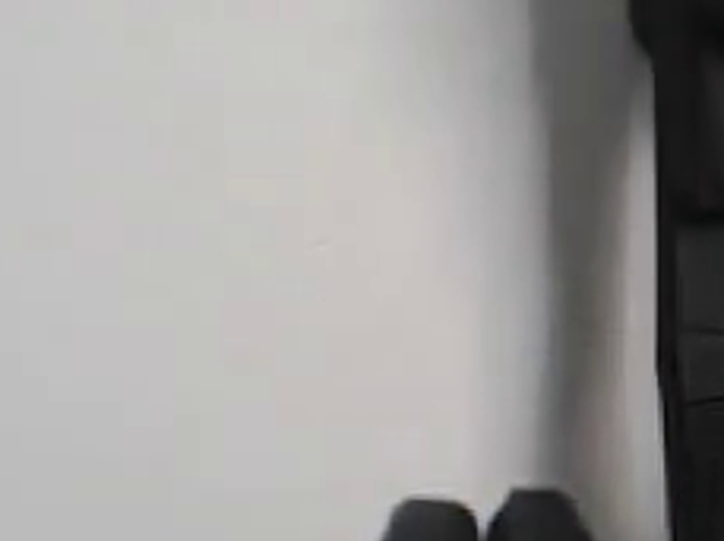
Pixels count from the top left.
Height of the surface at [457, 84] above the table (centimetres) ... 0
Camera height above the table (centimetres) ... 29
